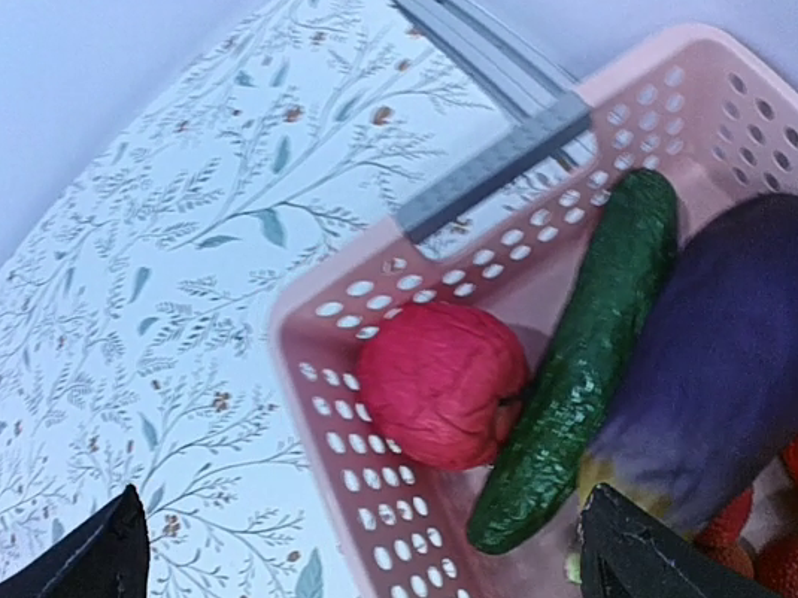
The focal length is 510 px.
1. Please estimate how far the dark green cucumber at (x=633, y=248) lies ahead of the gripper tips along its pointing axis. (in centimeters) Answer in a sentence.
To be level with the dark green cucumber at (x=633, y=248), the gripper must still advance 9.6 centimeters.
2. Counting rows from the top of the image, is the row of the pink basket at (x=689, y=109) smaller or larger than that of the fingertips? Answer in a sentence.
The row number is smaller for the pink basket at (x=689, y=109).
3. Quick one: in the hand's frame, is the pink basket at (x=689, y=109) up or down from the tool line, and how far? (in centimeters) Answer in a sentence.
For the arm to point straight at the pink basket at (x=689, y=109), its up/down shift in the gripper's own frame is 7.1 centimeters up.
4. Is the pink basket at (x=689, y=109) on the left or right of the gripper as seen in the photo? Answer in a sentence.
The side of the gripper that the pink basket at (x=689, y=109) is on is the right.
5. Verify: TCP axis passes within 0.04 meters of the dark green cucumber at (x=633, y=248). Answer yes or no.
No
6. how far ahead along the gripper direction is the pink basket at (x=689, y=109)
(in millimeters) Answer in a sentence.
The forward distance from the fingertips along the gripper's pointing direction to the pink basket at (x=689, y=109) is 121 millimeters.
